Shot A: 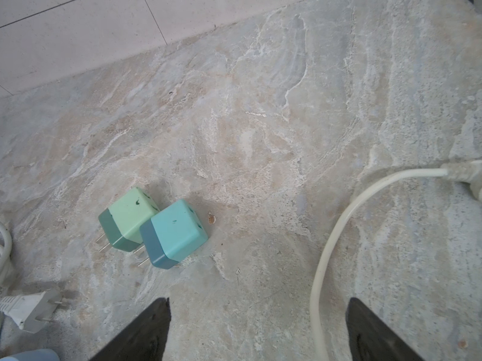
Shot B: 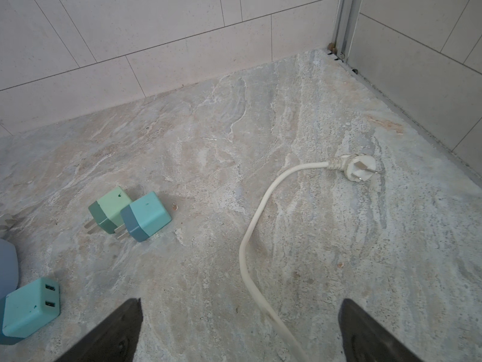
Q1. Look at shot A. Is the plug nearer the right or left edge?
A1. Left.

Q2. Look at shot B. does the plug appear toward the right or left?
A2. Left.

